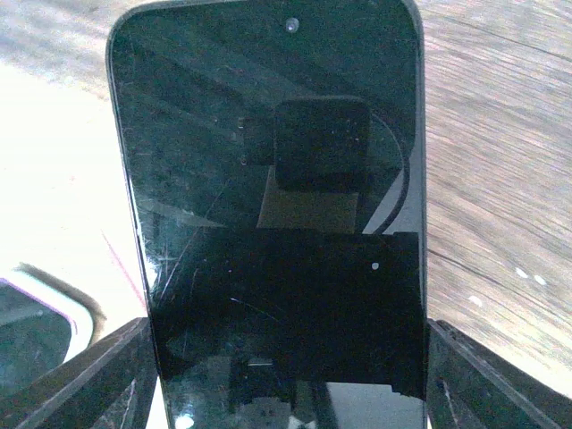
From this vantage point, how far off is the surface at (247, 29) (cm)?
7.5cm
Would you say the surface at (274, 124) is behind the surface at (559, 193), depth-wise, from the camera's view?
no
Tell me how far it is between the surface at (247, 29) and the surface at (559, 193). (in cm)
16.8cm
Camera distance of the surface at (184, 286) (cm)?
8.6cm
Give me the depth of the surface at (443, 390). (in cm)
8.1cm
Find the distance between the surface at (184, 286) and the surface at (274, 124). (in cm)
4.5cm
